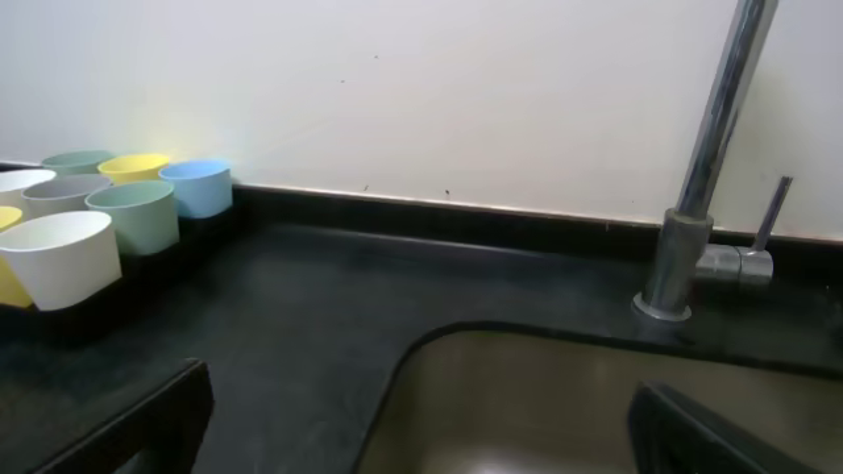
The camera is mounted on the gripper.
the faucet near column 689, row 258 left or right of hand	right
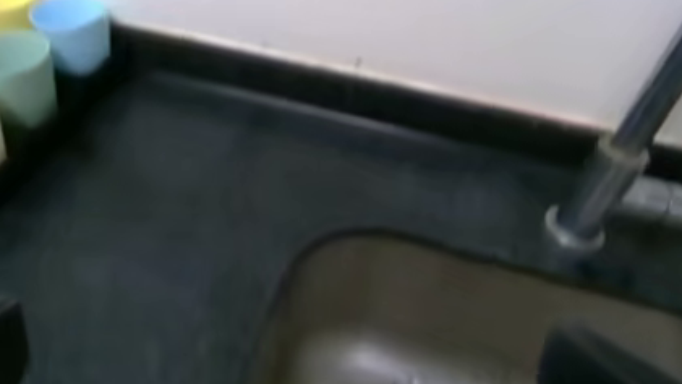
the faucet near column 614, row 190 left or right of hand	right
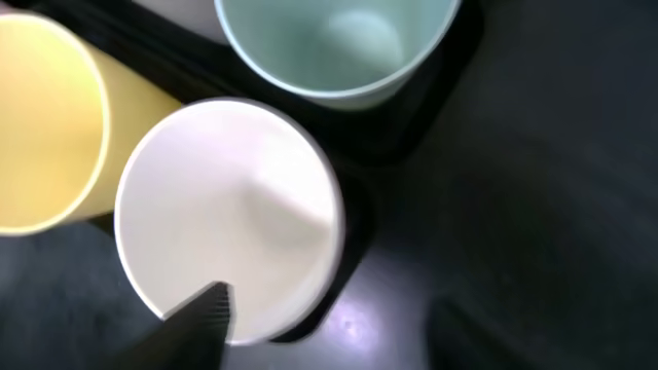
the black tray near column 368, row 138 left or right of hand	right
